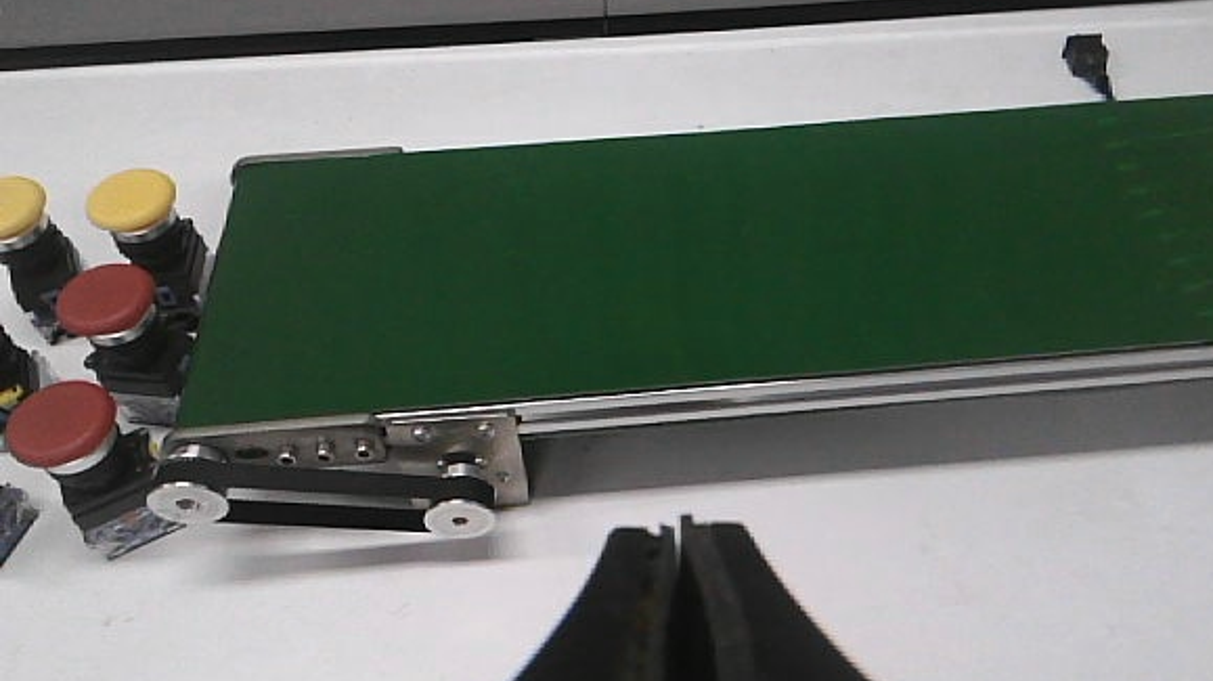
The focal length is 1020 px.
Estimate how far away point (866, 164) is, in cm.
47.1
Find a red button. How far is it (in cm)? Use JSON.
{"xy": [63, 424], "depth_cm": 38.2}
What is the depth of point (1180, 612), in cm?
41.1
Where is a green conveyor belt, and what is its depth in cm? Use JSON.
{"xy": [560, 269], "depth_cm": 43.5}
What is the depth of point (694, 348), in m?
0.41
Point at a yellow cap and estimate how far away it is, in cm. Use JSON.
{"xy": [133, 200], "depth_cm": 45.8}
